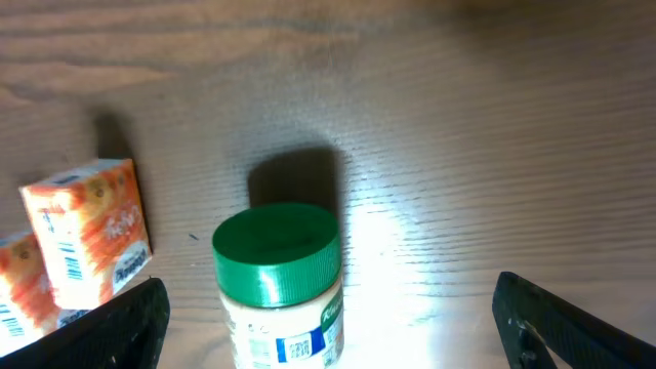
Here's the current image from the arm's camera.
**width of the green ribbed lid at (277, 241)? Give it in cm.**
About 5.8 centimetres.

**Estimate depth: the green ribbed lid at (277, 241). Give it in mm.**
About 155 millimetres.

